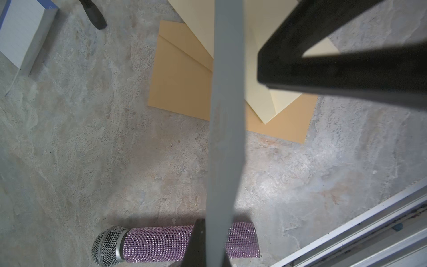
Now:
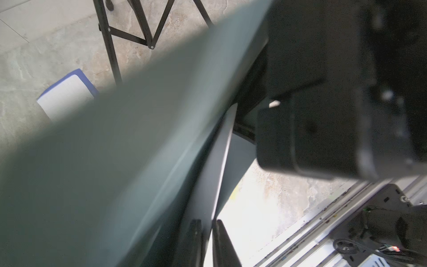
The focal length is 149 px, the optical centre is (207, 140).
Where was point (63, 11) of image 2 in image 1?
out of view
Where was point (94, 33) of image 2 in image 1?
out of view
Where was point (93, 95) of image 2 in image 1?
[50, 16]
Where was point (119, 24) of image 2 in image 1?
out of view
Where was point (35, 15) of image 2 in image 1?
out of view
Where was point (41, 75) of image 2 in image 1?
out of view
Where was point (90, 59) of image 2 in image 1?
out of view
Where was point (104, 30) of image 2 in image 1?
out of view
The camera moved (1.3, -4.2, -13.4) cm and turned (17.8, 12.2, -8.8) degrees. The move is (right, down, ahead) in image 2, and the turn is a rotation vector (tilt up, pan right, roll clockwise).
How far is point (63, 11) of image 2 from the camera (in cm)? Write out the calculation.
Same point in image 1: out of view, so can't triangulate
Estimated depth ~ 39.4 cm
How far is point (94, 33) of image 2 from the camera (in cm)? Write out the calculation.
Same point in image 1: out of view, so can't triangulate
Estimated depth ~ 38.7 cm
